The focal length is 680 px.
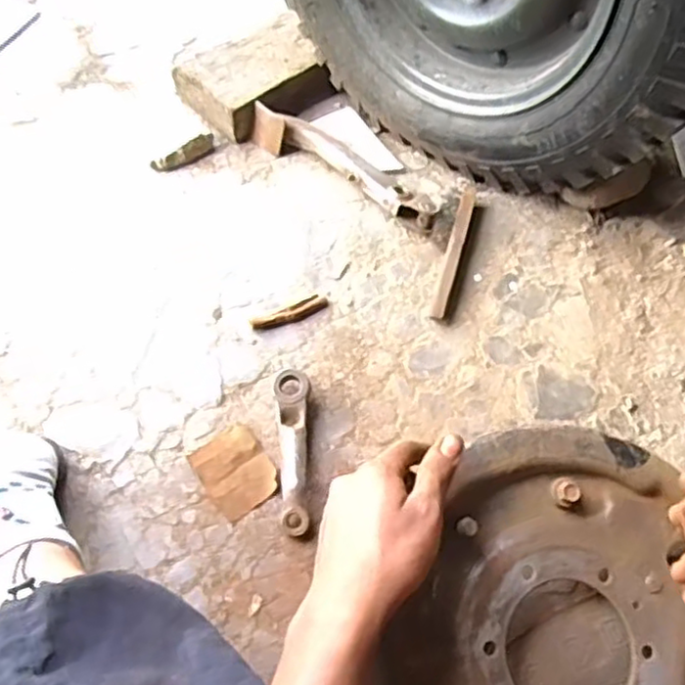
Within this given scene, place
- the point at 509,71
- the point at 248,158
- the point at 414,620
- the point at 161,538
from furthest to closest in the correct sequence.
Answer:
1. the point at 248,158
2. the point at 509,71
3. the point at 161,538
4. the point at 414,620

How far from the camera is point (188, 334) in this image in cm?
86.5

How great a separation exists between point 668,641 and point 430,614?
0.169m

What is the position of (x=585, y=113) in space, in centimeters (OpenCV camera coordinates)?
(28.4, -26.8, 79.8)

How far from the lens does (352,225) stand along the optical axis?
96.1 centimetres

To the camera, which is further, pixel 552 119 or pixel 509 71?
pixel 509 71

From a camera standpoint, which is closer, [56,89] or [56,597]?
[56,597]

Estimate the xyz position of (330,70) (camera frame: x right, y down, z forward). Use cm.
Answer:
(-1.9, -41.7, 105.0)

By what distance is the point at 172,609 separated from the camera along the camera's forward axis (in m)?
0.545

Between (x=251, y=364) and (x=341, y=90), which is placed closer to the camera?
(x=251, y=364)

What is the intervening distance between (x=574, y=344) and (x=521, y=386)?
0.311 feet

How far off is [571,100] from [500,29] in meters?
0.128

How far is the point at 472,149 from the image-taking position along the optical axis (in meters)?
0.943

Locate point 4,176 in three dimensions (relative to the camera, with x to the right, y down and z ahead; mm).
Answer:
(-487, -239, 985)

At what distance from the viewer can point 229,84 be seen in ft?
3.281

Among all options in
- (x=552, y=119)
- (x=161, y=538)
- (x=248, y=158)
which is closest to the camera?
(x=161, y=538)

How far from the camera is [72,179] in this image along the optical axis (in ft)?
3.212

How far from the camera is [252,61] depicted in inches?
41.15

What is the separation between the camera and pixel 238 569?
719 millimetres

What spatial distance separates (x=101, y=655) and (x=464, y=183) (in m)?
0.764

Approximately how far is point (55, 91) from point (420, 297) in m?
0.671

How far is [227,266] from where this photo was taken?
91.5cm

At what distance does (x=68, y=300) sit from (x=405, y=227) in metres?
0.464
